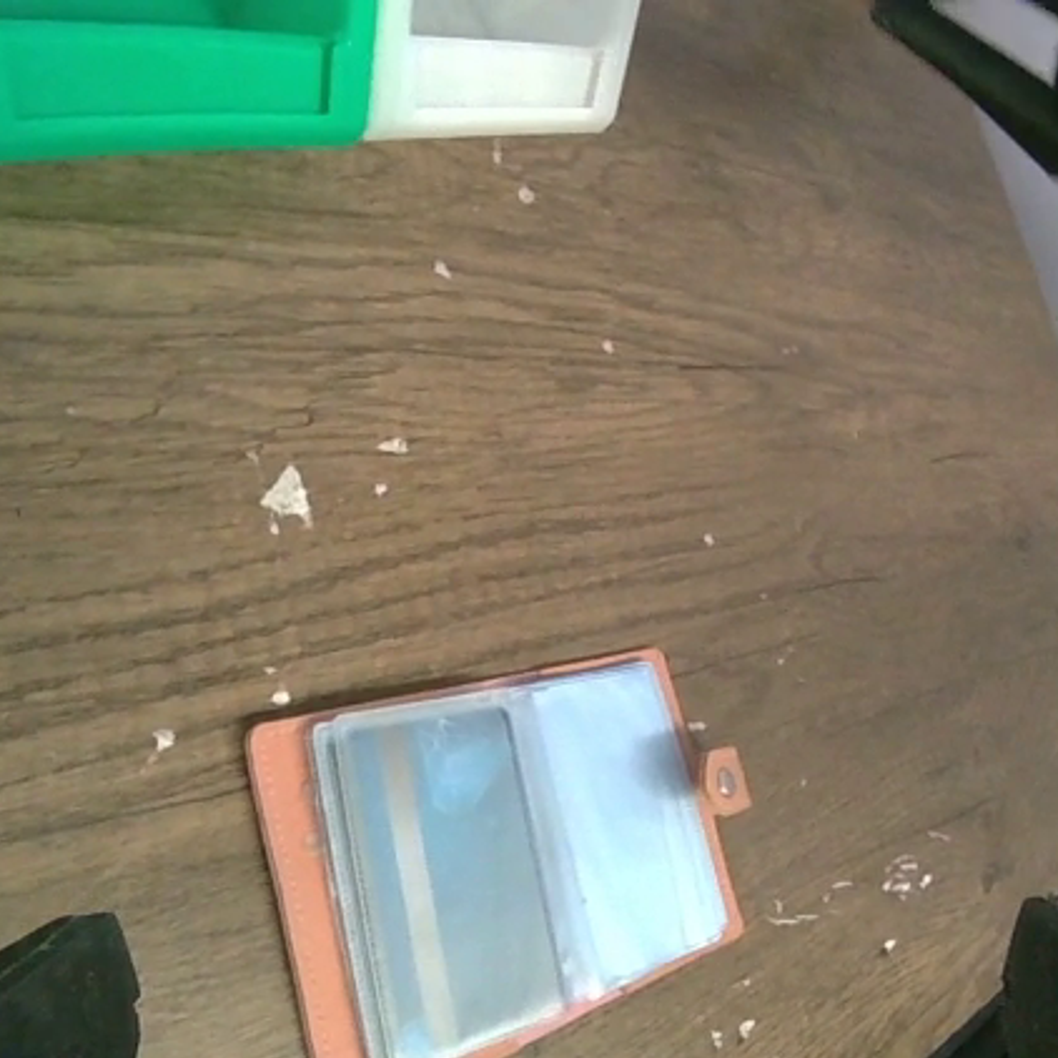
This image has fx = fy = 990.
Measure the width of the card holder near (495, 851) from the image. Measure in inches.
The card holder near (495, 851) is roughly 4.0 inches across.
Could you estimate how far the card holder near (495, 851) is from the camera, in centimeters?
In this image, the depth of the card holder near (495, 851) is roughly 28.2 centimeters.
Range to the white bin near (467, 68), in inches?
From where the picture was taken, the white bin near (467, 68) is about 12.3 inches away.
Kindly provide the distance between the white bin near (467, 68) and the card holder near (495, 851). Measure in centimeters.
The distance separating the white bin near (467, 68) and the card holder near (495, 851) is roughly 24.4 centimeters.
